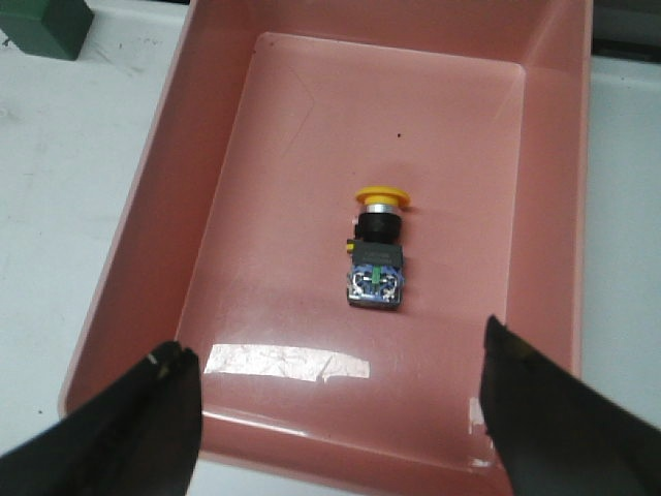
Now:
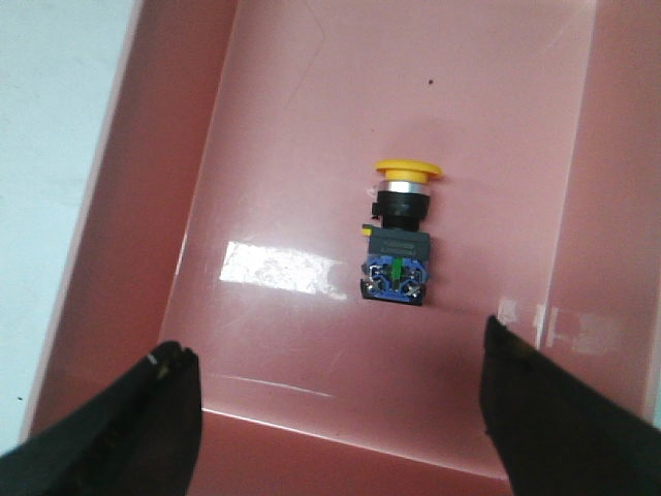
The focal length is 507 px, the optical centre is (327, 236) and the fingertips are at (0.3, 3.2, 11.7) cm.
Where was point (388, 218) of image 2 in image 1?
[367, 235]
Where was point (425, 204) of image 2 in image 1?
[397, 223]
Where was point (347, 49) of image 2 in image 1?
[331, 112]
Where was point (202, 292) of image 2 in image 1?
[211, 309]
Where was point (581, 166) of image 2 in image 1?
[523, 198]
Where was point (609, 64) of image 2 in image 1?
[539, 122]
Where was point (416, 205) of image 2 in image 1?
[391, 222]
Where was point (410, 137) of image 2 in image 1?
[385, 178]
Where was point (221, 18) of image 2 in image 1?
[232, 91]
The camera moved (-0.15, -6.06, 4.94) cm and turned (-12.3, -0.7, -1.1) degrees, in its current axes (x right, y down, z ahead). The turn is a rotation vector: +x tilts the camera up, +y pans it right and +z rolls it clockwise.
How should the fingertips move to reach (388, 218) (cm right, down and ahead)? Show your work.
In image 1: (367, 235)
Lens distortion: small
Corrected for the turn = (367, 235) rotated by (12.3, 0.7, 1.1) degrees = (375, 125)
Disparity in y = 125 − 218 = -93 px
Pixels from centre = 125 − 236 = -111 px
Depth = (focal length × move down − pixels from centre × move ahead) / disparity = (507 × (-6.06) − (-111) × 4.94) / (-93) = (-3072.42 − (-548.34)) / (-93) = -2524.08 / (-93) = 27.1 cm
Right of the camera = (x − centre x) × depth / focal length = (388 − 327) × 27.1 / 507 = 3.3 cm
Down from the camera = (y − centre y) × depth / focal length = (218 − 236) × 27.1 / 507 = -1.0 cm
Offset = (right, down, depth) − fingertips = (3.3, -1.0, 27.1) − (0.3, 3.2, 11.7) = (3.0, -4.2, 15.4) cm
Would the fingertips close on that exact spot? no
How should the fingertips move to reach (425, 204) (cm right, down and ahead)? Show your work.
In image 1: (397, 223)
Lens distortion: small
Corrected for the turn = (397, 223) rotated by (12.3, 0.7, 1.1) degrees = (407, 113)
Disparity in y = 113 − 204 = -91 px
Pixels from centre = 113 − 236 = -123 px
Depth = (focal length × move down − pixels from centre × move ahead) / disparity = (507 × (-6.06) − (-123) × 4.94) / (-91) = (-3072.42 − (-607.62)) / (-91) = -2464.8 / (-91) = 27.1 cm
Right of the camera = (x − centre x) × depth / focal length = (425 − 327) × 27.1 / 507 = 5.2 cm
Down from the camera = (y − centre y) × depth / focal length = (204 − 236) × 27.1 / 507 = -1.7 cm
Offset = (right, down, depth) − fingertips = (5.2, -1.7, 27.1) − (0.3, 3.2, 11.7) = (4.9, -4.9, 15.4) cm
Would the fingertips close on that exact spot? no
